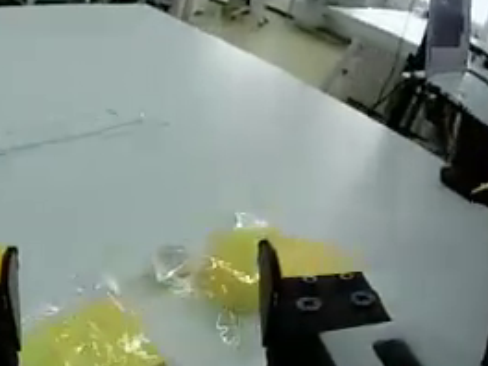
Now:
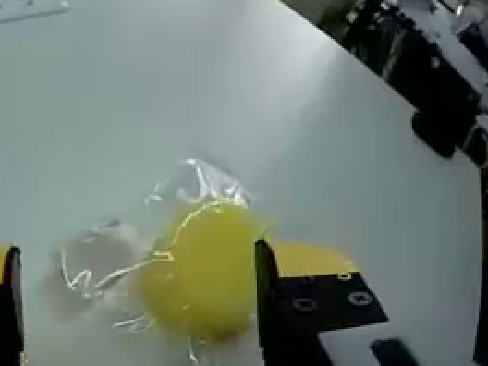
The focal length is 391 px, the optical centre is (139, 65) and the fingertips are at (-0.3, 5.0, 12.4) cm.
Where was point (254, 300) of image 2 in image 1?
[257, 301]
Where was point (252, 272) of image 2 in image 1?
[257, 274]
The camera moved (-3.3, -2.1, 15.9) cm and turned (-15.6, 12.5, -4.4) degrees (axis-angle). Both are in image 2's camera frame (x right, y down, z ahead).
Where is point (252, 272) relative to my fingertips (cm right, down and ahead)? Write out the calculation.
Same point in image 1: (257, 274)
Lens distortion: too large to triangulate
Estimated depth ≈ 18.6 cm
Right of the camera ≈ 6.2 cm
Down from the camera ≈ 11.3 cm
From the fingertips = (right, down, depth) - fingertips = (6.2, 11.3, 18.6) - (-0.3, 5.0, 12.4) = (6.5, 6.3, 6.2) cm
Between the fingers? no
